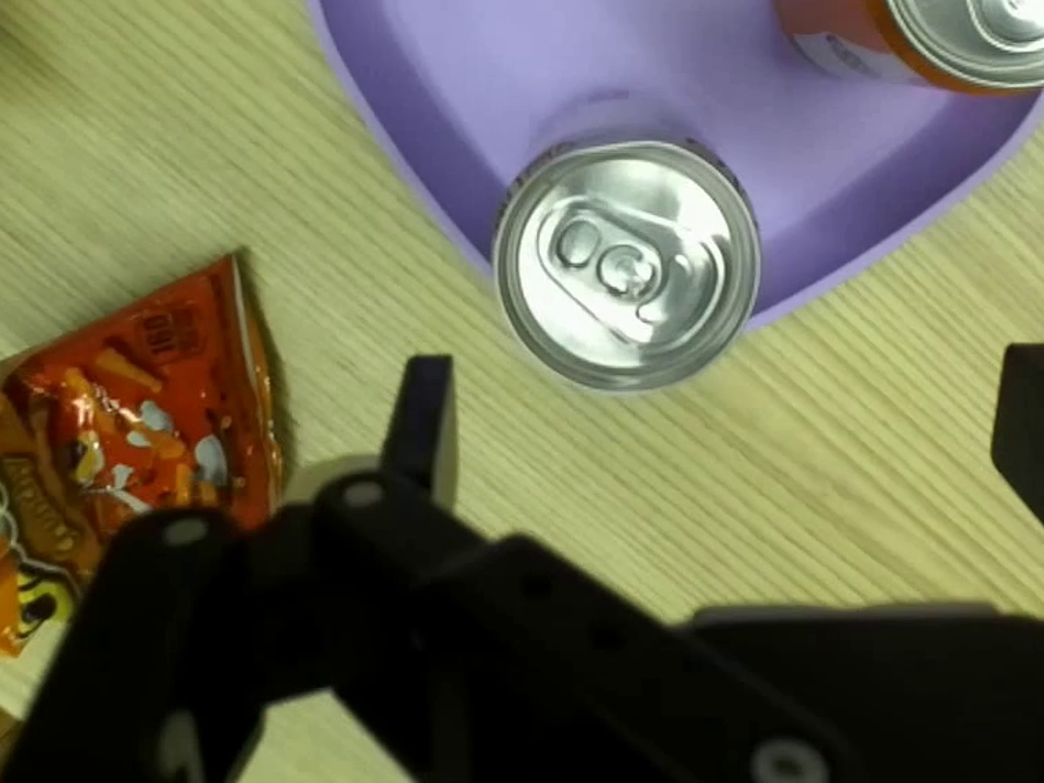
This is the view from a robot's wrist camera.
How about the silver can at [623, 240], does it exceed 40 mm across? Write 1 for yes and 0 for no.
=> 1
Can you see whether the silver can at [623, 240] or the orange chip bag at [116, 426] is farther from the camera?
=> orange chip bag
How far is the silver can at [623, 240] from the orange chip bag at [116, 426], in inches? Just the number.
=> 7.0
